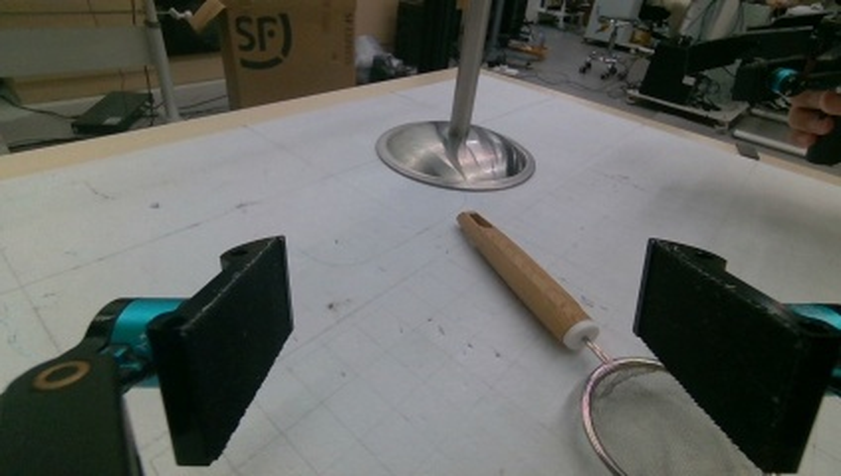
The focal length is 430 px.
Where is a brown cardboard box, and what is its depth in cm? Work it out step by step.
Pixel: (288, 36)
Opposite edges: (223, 54), (354, 54)
Span in the image = 354 - 223 = 131 px
Physical span ~ 53.7 cm
Distance from the camera = focal length * physical span / span in the image = 430 * 53.7 / 131 = 176.3 cm
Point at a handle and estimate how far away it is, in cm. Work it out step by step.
Pixel: (550, 302)
Opposite edges: (514, 288), (538, 264)
Span in the image = sqrt((538 - 514)**2 + (288 - 264)**2) = 34 px
Physical span ~ 1.9 cm
Distance from the camera = focal length * physical span / span in the image = 430 * 1.9 / 34 = 24.0 cm
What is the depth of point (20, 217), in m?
0.26
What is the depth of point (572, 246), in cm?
29.8
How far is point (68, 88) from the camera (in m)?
1.98
